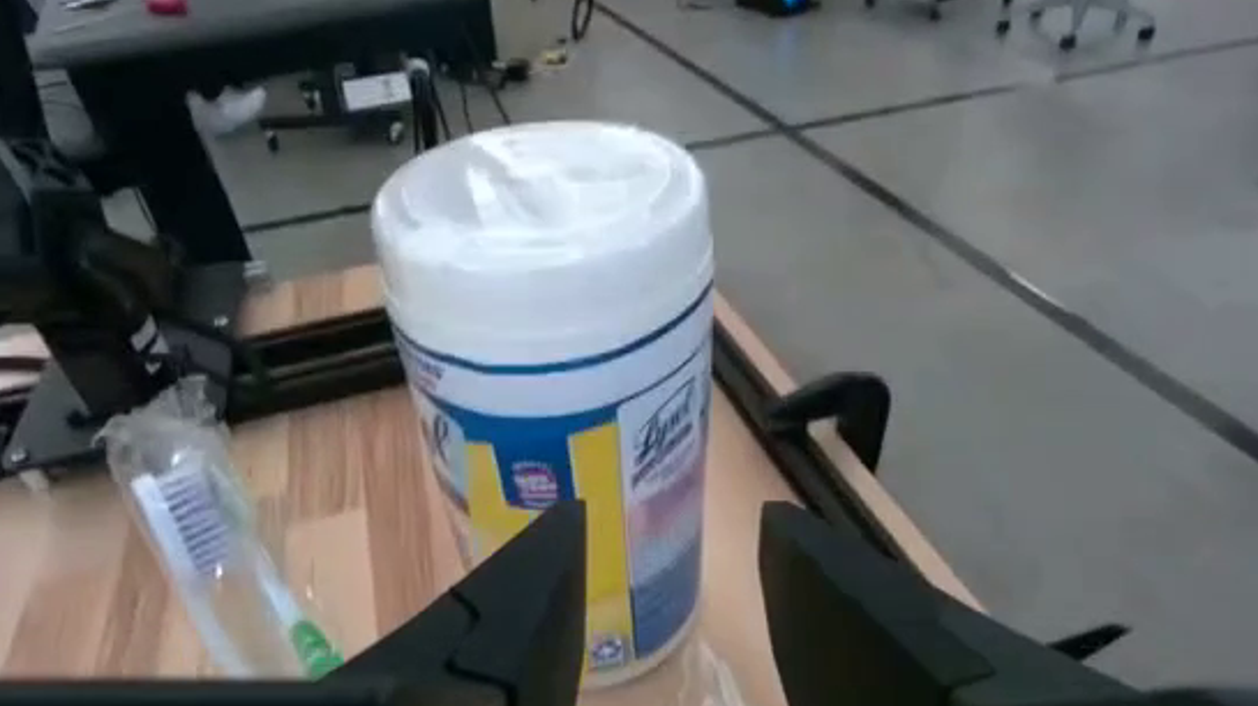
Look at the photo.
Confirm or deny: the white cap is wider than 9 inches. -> No.
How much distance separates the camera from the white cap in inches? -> 8.3 inches.
